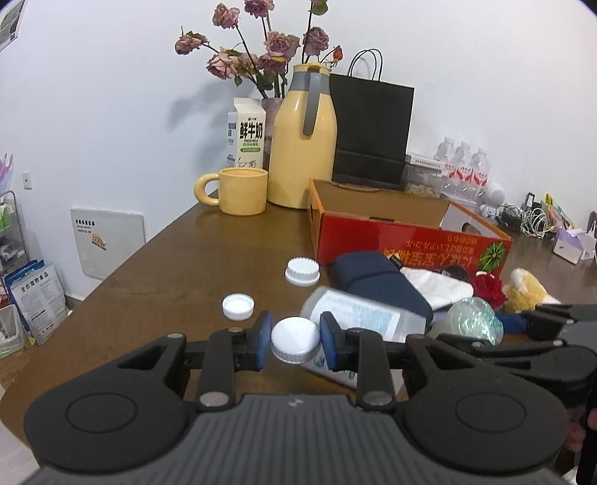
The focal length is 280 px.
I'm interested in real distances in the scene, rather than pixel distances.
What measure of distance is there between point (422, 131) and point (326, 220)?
604 millimetres

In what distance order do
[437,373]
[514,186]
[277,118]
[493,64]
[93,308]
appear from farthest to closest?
[514,186] > [493,64] > [277,118] > [93,308] > [437,373]

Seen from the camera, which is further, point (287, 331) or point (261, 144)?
point (261, 144)

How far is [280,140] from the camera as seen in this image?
1.773ft

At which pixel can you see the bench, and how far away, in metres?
[179,276], 0.308 metres

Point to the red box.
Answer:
(403, 239)

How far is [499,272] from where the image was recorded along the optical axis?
380 millimetres

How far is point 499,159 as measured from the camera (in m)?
0.719

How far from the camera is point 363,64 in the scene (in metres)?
0.656

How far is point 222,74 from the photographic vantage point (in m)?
0.502

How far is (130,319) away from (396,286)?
0.860 ft

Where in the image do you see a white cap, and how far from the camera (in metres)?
(296, 340), 0.129 metres

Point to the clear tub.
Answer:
(364, 321)

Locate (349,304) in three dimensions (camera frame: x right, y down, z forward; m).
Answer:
(0.036, 0.037, 0.183)

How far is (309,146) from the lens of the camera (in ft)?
1.726

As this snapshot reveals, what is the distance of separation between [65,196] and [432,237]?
1319 mm

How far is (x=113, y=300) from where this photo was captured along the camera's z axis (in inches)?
9.79

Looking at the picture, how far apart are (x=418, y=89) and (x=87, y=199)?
1252mm

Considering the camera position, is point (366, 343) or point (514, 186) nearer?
point (366, 343)

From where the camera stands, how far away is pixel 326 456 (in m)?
0.042

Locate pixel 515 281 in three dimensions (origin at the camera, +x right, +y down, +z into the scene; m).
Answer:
(0.272, 0.039, 0.266)
